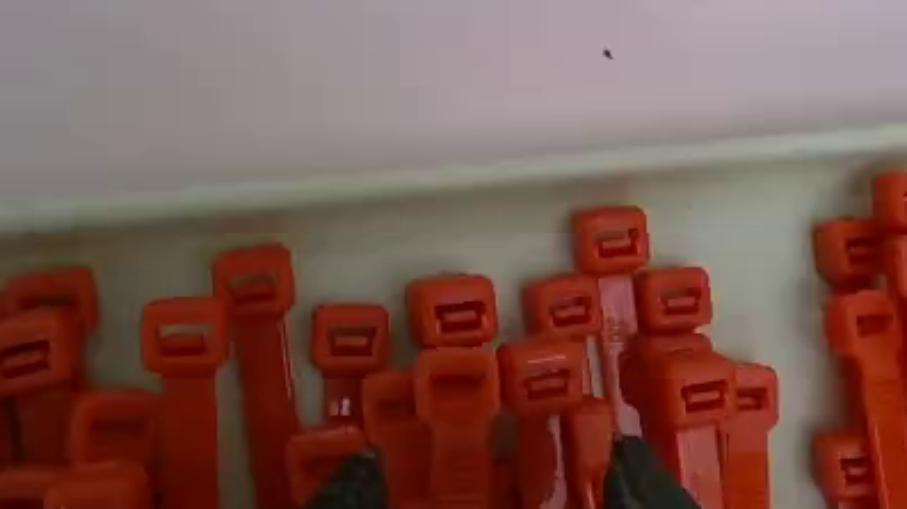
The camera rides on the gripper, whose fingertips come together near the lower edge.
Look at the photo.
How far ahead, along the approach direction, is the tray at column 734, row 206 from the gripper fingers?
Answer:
3.9 cm or so.
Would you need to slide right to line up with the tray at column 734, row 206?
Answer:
Yes.
